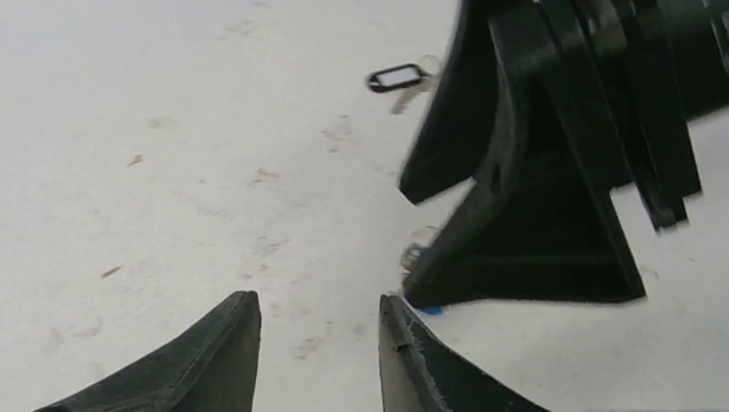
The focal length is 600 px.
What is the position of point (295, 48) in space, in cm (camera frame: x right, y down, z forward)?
(-5.9, -13.2, 50.6)

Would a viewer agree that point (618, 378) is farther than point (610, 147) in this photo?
Yes

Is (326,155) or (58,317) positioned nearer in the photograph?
(58,317)

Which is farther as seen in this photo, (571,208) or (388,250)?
(388,250)

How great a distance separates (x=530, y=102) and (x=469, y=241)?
57mm

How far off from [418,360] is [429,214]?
328 millimetres

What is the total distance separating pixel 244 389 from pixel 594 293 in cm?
12.3

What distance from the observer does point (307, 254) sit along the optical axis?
398 millimetres

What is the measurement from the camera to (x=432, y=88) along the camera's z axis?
0.489 meters

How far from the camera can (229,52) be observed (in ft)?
1.643

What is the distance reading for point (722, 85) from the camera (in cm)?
15.9

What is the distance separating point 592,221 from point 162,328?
276mm

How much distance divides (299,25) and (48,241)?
0.273 metres

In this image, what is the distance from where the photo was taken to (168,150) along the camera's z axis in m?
0.440

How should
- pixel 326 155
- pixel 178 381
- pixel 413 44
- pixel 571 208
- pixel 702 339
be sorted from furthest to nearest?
pixel 413 44 > pixel 326 155 > pixel 702 339 > pixel 571 208 > pixel 178 381

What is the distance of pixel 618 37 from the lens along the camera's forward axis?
0.454ft

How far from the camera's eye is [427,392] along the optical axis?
0.272ft

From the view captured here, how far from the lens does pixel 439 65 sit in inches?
19.85

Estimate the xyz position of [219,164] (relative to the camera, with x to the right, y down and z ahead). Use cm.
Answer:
(-10.7, -3.1, 43.6)

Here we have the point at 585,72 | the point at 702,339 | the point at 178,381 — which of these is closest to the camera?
the point at 178,381

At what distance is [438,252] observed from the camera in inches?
7.87

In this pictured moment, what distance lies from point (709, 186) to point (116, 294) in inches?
16.86

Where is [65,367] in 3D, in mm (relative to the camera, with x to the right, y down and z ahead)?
(-181, 97, 345)
